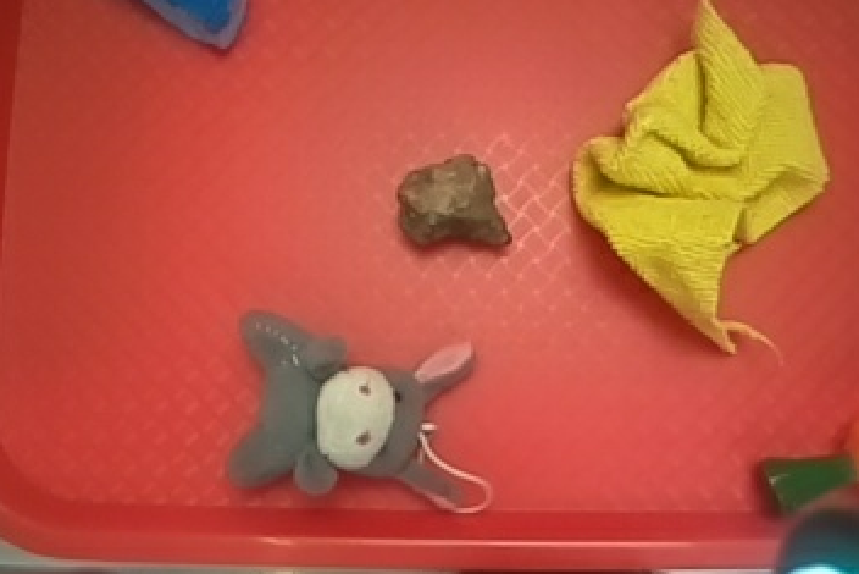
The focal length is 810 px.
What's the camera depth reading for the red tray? Approx. 11 inches
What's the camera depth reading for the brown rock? Approx. 11 inches
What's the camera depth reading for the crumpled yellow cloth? Approx. 11 inches
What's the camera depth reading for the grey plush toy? Approx. 10 inches
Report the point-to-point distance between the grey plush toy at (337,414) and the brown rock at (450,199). Approx. 3 inches
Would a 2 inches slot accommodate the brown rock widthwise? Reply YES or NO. YES
